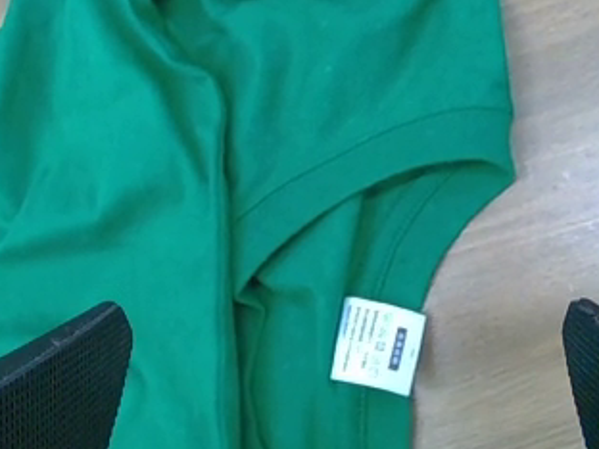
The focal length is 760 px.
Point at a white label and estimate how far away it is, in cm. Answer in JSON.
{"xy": [377, 350], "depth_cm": 27.0}
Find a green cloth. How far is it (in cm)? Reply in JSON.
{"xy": [227, 123], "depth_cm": 28.9}
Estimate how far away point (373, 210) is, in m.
0.282
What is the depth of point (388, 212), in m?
0.281
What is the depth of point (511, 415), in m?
0.267
